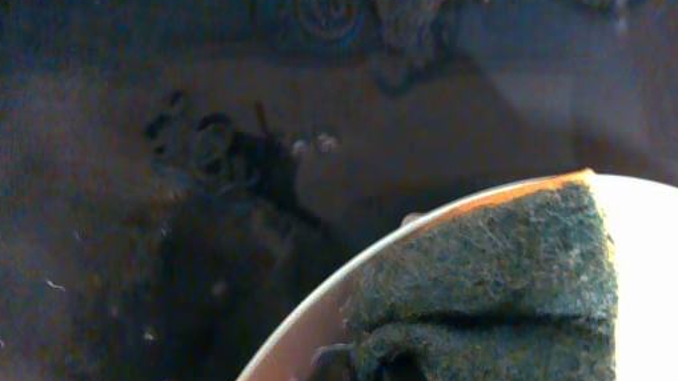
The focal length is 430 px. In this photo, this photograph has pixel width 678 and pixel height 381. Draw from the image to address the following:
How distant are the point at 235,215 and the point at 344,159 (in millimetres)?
28

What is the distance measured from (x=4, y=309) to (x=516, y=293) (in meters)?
0.108

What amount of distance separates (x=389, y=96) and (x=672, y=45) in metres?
0.093

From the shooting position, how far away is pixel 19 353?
0.286ft

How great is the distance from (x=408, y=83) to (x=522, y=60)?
0.110ft

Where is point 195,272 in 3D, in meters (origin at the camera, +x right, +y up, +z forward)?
(-0.031, -0.018, 0.094)

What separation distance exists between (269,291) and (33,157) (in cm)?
5.3

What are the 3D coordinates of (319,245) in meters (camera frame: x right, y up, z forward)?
(-0.004, -0.013, 0.101)

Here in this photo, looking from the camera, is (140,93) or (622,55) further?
(622,55)

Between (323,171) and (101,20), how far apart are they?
0.175 feet

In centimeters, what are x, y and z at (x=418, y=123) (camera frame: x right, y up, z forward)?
(2.0, 1.6, 10.6)

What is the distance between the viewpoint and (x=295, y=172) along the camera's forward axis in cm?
9.9

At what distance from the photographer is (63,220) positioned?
88mm

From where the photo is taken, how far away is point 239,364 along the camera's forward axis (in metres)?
0.097

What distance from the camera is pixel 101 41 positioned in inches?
3.50

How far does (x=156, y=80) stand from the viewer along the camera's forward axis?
0.092 m

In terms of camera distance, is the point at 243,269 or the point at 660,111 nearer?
the point at 243,269

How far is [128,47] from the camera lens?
0.296 ft

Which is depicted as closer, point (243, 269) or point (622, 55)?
point (243, 269)

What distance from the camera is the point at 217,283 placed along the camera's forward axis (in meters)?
0.096

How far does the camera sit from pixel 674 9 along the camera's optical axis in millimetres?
124
